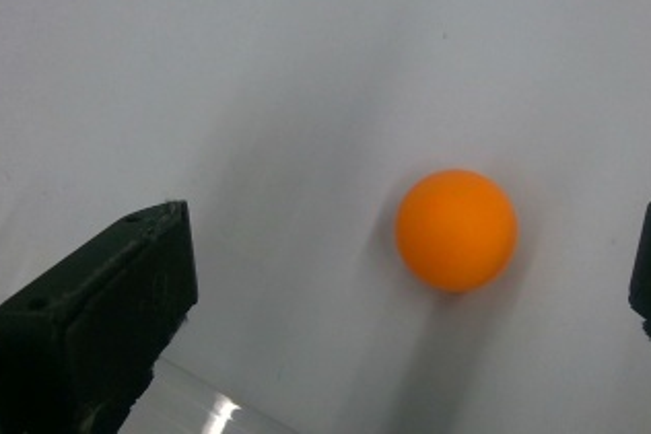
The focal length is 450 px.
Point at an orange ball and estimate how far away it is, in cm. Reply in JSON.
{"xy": [456, 214], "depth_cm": 13.3}
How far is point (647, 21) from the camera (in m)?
0.173
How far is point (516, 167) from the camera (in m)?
0.169
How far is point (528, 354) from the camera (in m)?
0.153
